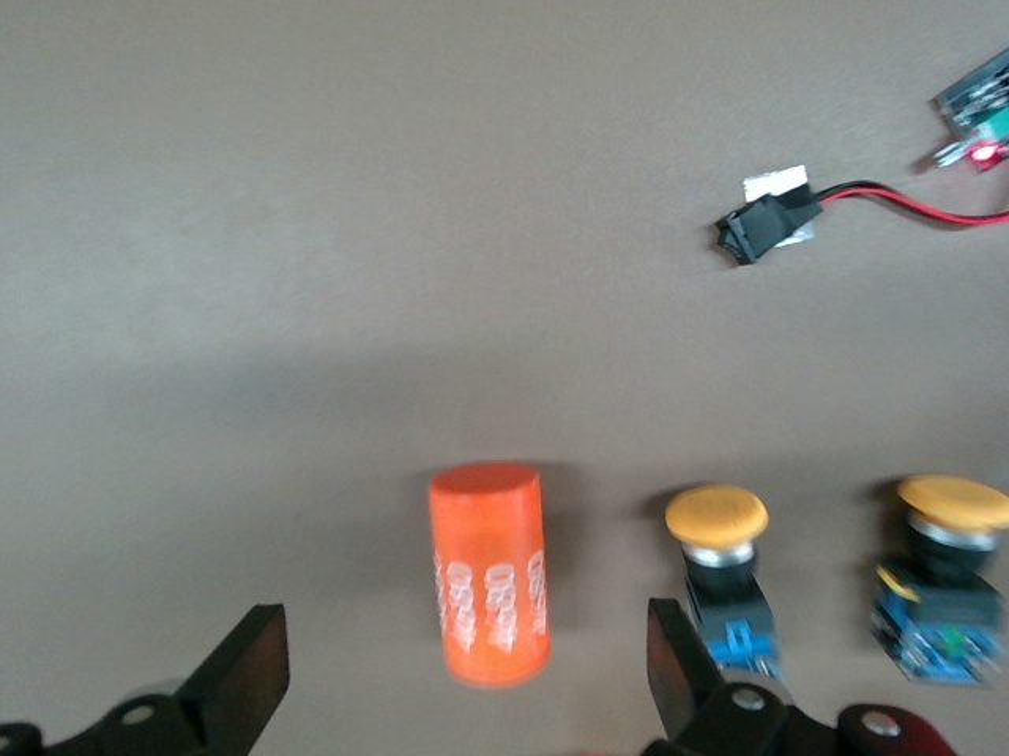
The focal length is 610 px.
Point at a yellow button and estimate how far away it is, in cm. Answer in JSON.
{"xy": [719, 515], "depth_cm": 24.3}
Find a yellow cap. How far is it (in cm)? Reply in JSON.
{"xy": [962, 504], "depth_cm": 23.7}
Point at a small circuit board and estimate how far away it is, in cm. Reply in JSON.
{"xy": [975, 103], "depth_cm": 23.2}
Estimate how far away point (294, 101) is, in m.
0.26
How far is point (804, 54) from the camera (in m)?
0.24
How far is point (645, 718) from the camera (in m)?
0.29
